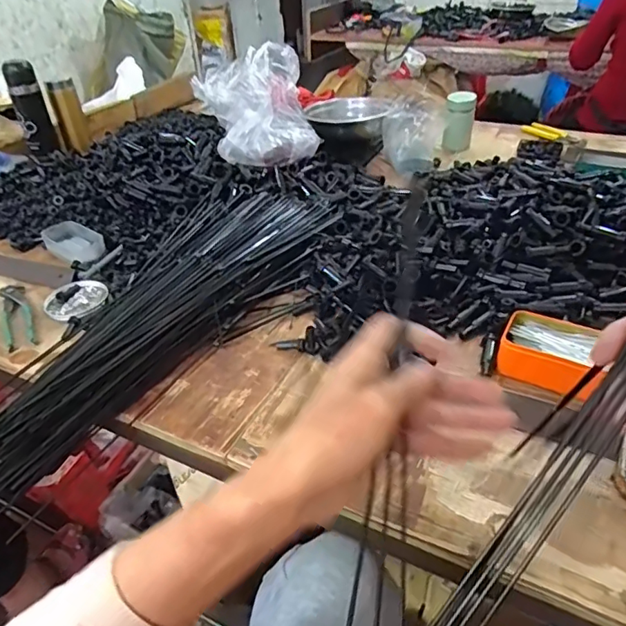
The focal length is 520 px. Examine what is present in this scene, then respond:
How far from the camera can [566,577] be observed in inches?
17.15

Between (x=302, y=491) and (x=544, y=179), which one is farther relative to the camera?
(x=544, y=179)

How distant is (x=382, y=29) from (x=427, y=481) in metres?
2.263

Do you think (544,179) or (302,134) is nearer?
(544,179)

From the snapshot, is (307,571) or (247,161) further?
(247,161)

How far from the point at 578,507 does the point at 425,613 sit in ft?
2.443

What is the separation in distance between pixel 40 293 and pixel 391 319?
2.180ft

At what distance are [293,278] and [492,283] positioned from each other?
287mm

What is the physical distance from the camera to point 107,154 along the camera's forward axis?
3.671 feet

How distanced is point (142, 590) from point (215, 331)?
442 mm

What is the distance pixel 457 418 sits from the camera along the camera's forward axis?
317mm

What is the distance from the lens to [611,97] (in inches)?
63.83

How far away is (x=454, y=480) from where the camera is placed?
0.510 metres

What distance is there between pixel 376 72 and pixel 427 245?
75.25 inches

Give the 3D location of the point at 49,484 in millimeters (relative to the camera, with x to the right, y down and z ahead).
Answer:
(-448, 292, 878)

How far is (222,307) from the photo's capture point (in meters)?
0.708

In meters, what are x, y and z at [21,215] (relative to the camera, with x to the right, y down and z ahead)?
(-0.545, -0.182, 0.967)

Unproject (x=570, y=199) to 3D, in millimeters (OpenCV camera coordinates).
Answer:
(399, -176, 800)

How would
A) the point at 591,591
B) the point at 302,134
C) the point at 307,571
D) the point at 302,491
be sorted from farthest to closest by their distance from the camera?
the point at 302,134 > the point at 307,571 > the point at 591,591 > the point at 302,491

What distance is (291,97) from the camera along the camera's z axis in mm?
1078

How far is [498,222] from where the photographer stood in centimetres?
79.4

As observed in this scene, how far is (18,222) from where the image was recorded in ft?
3.145

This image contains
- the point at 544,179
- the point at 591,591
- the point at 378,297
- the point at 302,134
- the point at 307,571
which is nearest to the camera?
the point at 591,591
